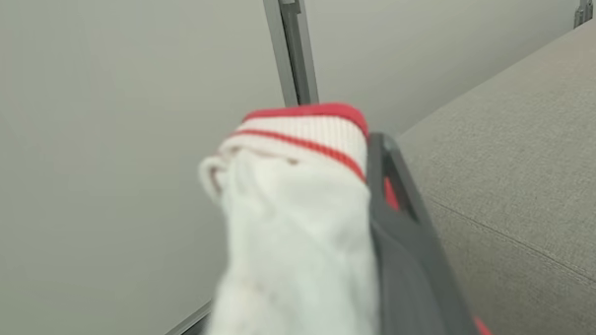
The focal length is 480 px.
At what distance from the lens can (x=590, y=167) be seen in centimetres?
45.5

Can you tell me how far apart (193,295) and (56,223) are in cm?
25.1

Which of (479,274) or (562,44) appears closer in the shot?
(479,274)

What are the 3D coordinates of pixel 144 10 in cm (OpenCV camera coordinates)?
(-18.9, -19.6, 61.0)

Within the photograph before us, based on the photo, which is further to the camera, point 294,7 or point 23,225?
point 294,7

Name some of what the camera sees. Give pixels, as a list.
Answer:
- cuff (311, 129)

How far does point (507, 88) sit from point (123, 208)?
1.817ft

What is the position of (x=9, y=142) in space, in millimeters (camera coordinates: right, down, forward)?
(-314, -29, 570)

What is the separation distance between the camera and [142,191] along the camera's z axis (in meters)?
0.69

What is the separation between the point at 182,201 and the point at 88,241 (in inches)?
5.12

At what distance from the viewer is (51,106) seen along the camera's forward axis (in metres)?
0.58

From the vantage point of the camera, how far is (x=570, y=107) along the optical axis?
1.807 feet

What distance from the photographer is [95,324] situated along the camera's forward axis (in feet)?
2.33

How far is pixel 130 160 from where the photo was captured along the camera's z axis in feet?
2.19

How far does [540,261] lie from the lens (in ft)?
1.37

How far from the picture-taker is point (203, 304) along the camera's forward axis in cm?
82.4

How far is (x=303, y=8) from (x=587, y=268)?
557mm

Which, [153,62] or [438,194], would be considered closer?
[438,194]
